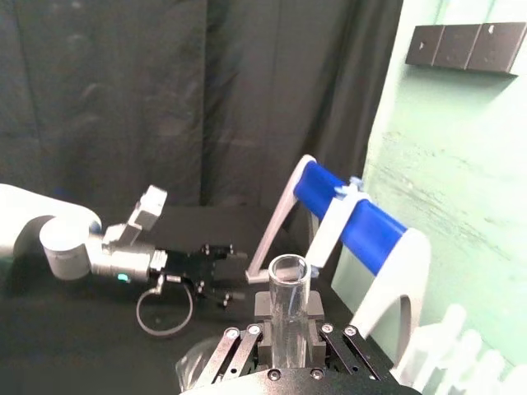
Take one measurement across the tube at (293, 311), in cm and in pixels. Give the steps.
Actual size ≈ 1.8 cm
Edges: (271, 311), (306, 311)
Size in pixels = 306 − 271 = 35 px
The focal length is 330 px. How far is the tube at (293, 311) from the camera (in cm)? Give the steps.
Distance from the camera = focal length × actual size / size in pixels = 330 × 1.8 / 35 = 17.0 cm
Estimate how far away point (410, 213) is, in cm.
84.8
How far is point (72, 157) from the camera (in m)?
0.785
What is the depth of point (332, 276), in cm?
117.1
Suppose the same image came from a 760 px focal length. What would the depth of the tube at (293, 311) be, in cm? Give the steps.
Distance from the camera = focal length × actual size / size in pixels = 760 × 1.8 / 35 = 39.1 cm
